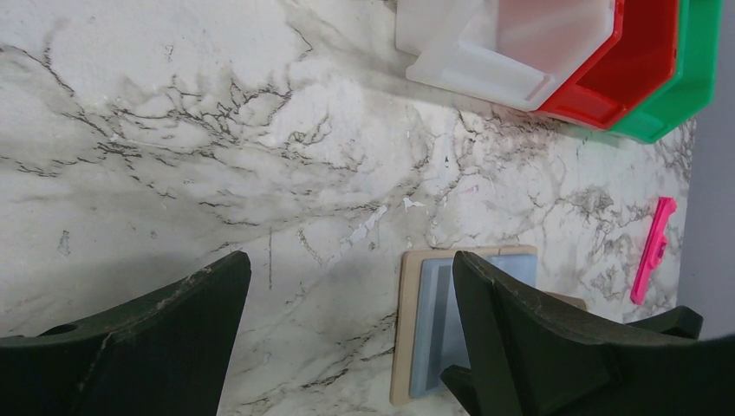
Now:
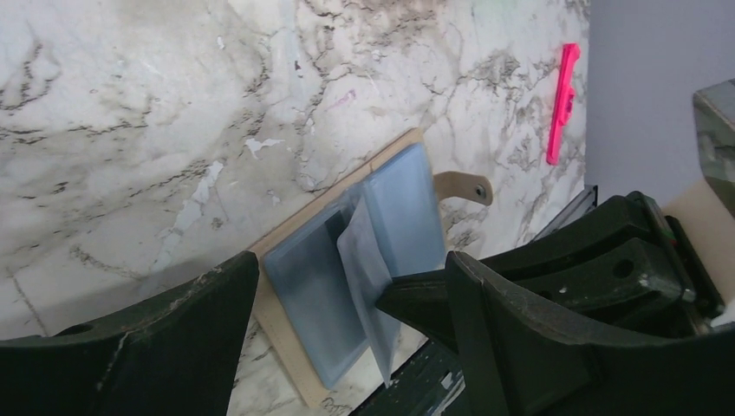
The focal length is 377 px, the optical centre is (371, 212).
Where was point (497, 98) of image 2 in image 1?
[588, 224]
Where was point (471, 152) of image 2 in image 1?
[557, 262]
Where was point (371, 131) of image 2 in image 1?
[483, 218]
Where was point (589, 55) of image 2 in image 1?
[687, 214]
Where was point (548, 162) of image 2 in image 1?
[632, 299]
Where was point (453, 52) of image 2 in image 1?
[557, 178]
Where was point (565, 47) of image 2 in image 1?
[661, 199]
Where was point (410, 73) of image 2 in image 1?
[520, 184]
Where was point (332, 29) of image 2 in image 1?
[473, 141]
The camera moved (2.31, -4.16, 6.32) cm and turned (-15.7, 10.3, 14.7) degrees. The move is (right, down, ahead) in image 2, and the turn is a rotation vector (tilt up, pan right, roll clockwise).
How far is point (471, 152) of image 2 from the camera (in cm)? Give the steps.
In image 1: (557, 262)
Lens distortion: small
Without the rotation = (557, 262) rotated by (15.7, -10.3, -14.7) degrees = (475, 121)
Parallax in y = 121 - 152 = -31 px
Pixels from centre = 121 - 212 = -91 px
Depth = (focal length · move down - pixels from centre · move ahead) / parallax = (377 · (-4.16) - (-91) · 6.32) / (-31) = (-1568.32 - (-575.12)) / (-31) = -993.2 / (-31) = 32.0 cm
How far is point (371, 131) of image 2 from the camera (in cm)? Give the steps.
In image 1: (483, 218)
Lens distortion: small
Without the rotation = (483, 218) rotated by (15.7, -10.3, -14.7) degrees = (400, 94)
Parallax in y = 94 - 131 = -37 px
Pixels from centre = 94 - 212 = -118 px
Depth = (focal length · move down - pixels from centre · move ahead) / parallax = (377 · (-4.16) - (-118) · 6.32) / (-37) = (-1568.32 - (-745.76)) / (-37) = -822.56 / (-37) = 22.2 cm
